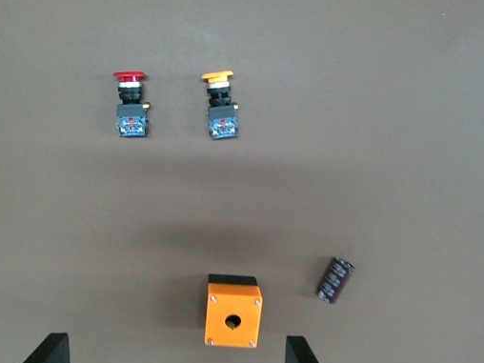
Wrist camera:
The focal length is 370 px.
Q1. If a level laser beam moves downward across the image from its top, which of the red-capped button at (128, 76) or the orange block at (233, 295) does it cross first?
1: the orange block
2: the red-capped button
A1. 2

Q2. If you average the pixel positions of the orange block at (233, 295) and the red-capped button at (128, 76), is the result to the right or left of the red-capped button at (128, 76)?
1: left
2: right
A2. 2

Q3. Suppose the orange block at (233, 295) is rotated so it points at the red-capped button at (128, 76). Does it then point right or left in the camera's view?
1: right
2: left
A3. 2

